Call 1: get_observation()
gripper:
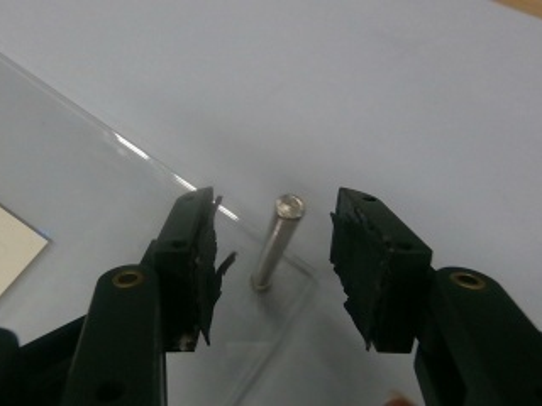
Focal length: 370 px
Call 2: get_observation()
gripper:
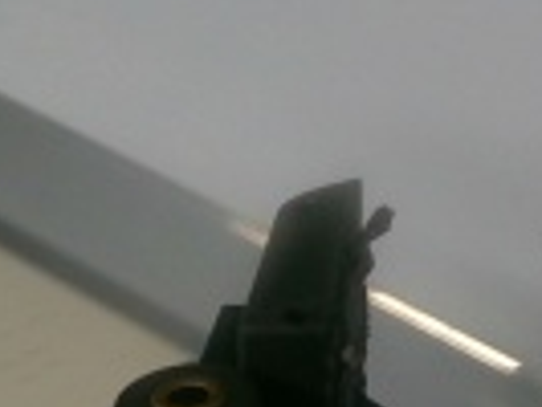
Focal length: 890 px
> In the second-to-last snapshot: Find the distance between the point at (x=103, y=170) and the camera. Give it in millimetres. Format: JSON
{"result_mm": 153}
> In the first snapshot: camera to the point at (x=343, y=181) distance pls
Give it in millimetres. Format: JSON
{"result_mm": 161}
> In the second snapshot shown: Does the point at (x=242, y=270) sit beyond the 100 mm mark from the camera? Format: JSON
{"result": true}
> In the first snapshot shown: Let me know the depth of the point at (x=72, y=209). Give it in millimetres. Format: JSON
{"result_mm": 144}
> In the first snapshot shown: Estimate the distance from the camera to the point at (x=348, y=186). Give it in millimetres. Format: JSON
{"result_mm": 160}
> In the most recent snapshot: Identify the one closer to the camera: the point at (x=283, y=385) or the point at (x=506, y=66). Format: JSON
{"result": "point at (x=283, y=385)"}
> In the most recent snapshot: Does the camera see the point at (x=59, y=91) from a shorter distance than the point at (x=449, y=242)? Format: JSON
{"result": false}
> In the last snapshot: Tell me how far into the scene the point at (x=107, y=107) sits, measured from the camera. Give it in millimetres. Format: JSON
{"result_mm": 292}
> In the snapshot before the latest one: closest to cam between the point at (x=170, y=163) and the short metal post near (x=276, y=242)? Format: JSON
{"result": "short metal post near (x=276, y=242)"}
